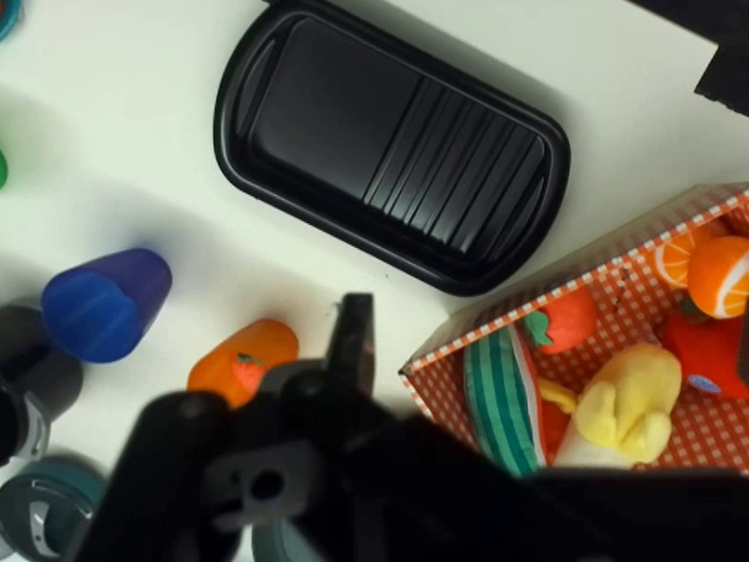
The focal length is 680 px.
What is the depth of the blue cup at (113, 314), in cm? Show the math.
Actual span ~ 7.5 cm
Edge pixels: (93, 260), (128, 353)
Span in pixels = sqrt((128 - 93)**2 + (353 - 260)**2) = 99 px
Distance = focal length * actual span / span in pixels = 680 * 7.5 / 99 = 51.5 cm
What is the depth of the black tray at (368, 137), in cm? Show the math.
Actual span ~ 25.8 cm
Edge pixels: (227, 67), (548, 228)
Span in pixels = sqrt((548 - 227)**2 + (228 - 67)**2) = 359 px
Distance = focal length * actual span / span in pixels = 680 * 25.8 / 359 = 48.9 cm
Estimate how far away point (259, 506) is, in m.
0.114
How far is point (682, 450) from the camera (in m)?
0.495
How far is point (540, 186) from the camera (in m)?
0.491
